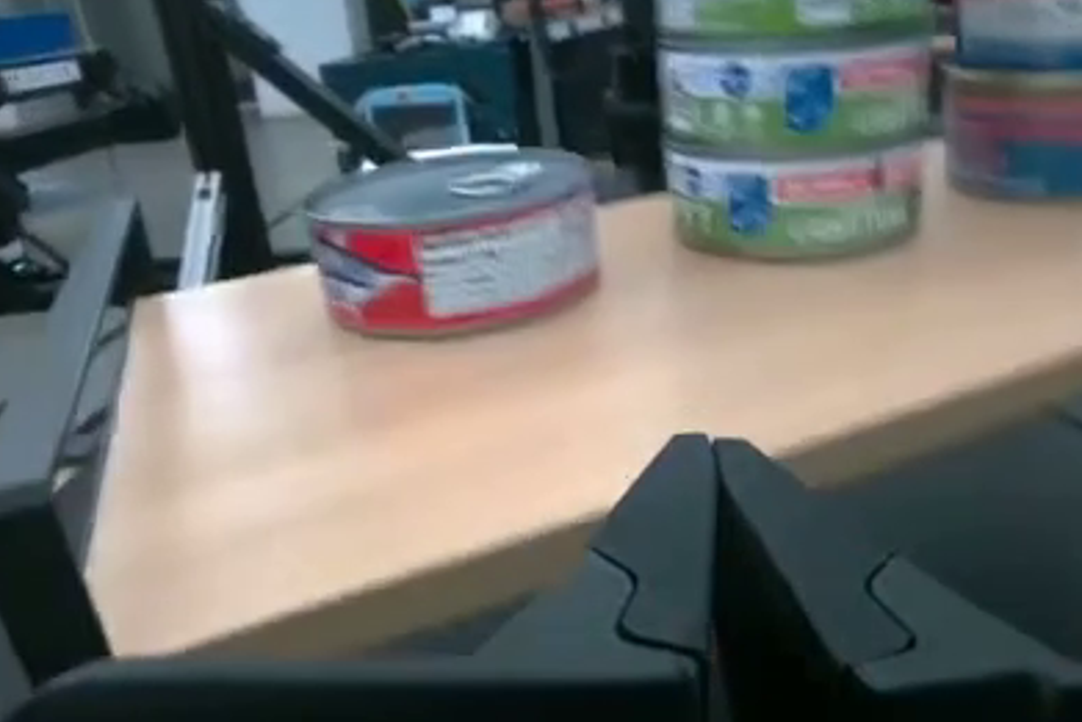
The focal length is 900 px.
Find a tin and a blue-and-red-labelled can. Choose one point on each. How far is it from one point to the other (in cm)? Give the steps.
Tin: at (778, 211), depth: about 26.7 cm
Blue-and-red-labelled can: at (1055, 134), depth: about 29.5 cm
Gap in the image plane: about 10.1 cm
Depth gap = 29.5 - 26.7 = 2.8 cm
Straight-line distance = sqrt(gap in the image plane^2 + depth gap^2) = sqrt(10.1^2 + 2.8^2) = 10.5 cm
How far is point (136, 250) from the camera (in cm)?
28.4
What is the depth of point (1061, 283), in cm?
24.1
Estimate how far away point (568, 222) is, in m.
0.247
